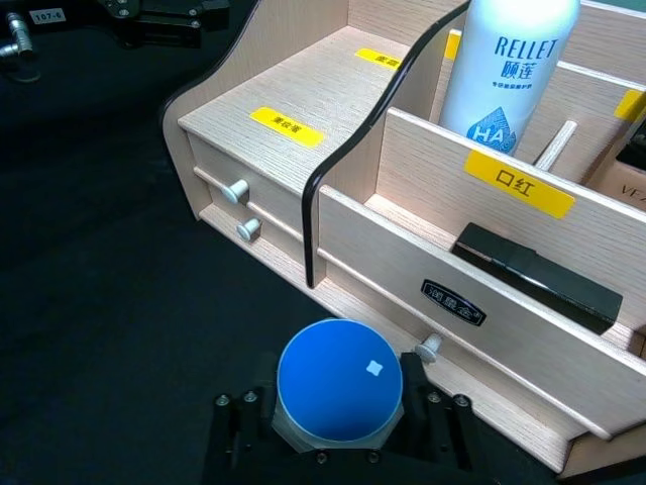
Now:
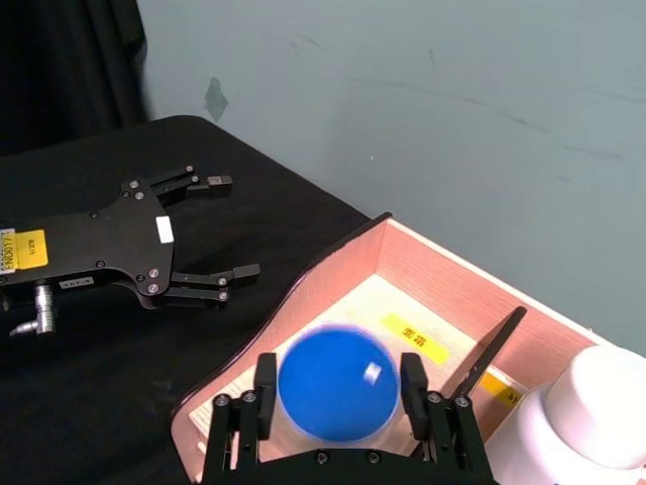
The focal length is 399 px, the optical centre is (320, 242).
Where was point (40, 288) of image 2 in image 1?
[12, 15]
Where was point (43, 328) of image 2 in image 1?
[22, 47]
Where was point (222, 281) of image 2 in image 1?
[192, 12]
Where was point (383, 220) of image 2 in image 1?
out of view
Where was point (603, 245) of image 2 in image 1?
out of view
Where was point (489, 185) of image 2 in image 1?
out of view
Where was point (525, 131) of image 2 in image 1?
out of view
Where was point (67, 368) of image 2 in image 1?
[67, 160]
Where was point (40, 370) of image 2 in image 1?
[43, 163]
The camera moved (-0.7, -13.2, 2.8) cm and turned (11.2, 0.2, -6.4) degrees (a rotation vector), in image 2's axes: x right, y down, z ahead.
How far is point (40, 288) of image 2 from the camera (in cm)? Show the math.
In image 1: (12, 15)
Lens distortion: small
With the camera's turn undone = (12, 15) rotated by (-11.2, -0.2, 6.4) degrees = (59, 80)
Shift in y = 80 − 288 = -208 px
Pixels from centre = 80 − 242 = -162 px
Depth = (focal length × move down − pixels from centre × move ahead) / shift = (399 × (-13.2) − (-162) × 2.8) / (-208) = (-5266.8 − (-453.6)) / (-208) = -4813.2 / (-208) = 23.1 cm
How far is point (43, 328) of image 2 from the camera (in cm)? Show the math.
In image 1: (22, 47)
Lens distortion: small
With the camera's turn undone = (22, 47) rotated by (-11.2, -0.2, 6.4) degrees = (61, 107)
Shift in y = 107 − 328 = -221 px
Pixels from centre = 107 − 242 = -135 px
Depth = (focal length × move down − pixels from centre × move ahead) / shift = (399 × (-13.2) − (-135) × 2.8) / (-221) = (-5266.8 − (-378)) / (-221) = -4888.8 / (-221) = 22.1 cm
